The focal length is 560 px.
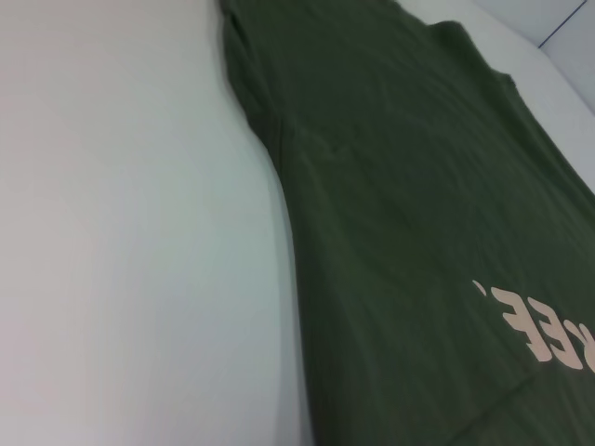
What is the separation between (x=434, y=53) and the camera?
0.684 m

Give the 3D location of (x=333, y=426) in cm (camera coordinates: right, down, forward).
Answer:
(1.8, 8.6, 24.5)

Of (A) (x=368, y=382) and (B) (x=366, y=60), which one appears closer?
(A) (x=368, y=382)

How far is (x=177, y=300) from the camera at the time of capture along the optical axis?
0.240m

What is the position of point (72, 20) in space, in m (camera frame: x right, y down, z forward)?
(-0.121, -0.114, 0.316)

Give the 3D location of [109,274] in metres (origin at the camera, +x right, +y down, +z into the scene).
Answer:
(-0.073, 0.019, 0.229)

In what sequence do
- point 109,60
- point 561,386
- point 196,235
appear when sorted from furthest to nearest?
point 561,386 > point 109,60 > point 196,235

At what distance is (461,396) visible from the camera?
0.296m

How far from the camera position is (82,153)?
0.851 ft

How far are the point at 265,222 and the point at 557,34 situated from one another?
44.48 inches

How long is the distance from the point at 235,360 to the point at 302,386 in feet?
0.114

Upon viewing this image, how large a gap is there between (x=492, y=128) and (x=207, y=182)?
434 mm

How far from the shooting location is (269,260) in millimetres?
289

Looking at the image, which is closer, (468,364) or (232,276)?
(232,276)

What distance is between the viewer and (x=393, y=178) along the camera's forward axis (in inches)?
16.12

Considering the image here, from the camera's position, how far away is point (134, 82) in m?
0.314

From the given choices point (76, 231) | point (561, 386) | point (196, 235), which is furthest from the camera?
point (561, 386)

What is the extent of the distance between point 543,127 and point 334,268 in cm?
61.2

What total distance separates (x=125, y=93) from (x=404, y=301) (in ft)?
0.626

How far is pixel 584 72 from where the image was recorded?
1.135m

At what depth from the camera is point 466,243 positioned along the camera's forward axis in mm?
411

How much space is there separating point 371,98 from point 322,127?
10.9 cm

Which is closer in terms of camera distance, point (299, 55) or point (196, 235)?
point (196, 235)
